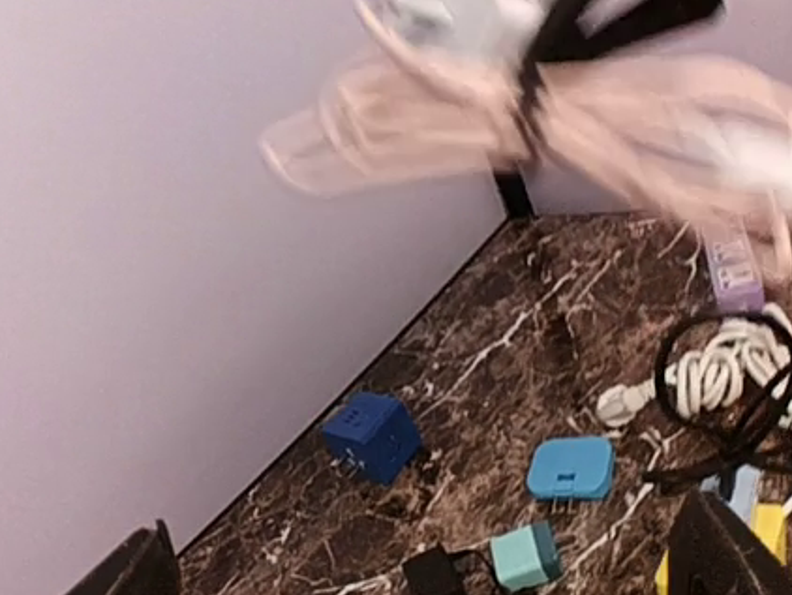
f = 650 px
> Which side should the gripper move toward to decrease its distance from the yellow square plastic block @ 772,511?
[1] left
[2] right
[2]
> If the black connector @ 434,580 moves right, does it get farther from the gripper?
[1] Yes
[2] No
[1]
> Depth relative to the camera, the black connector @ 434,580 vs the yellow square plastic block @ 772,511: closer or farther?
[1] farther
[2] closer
[1]
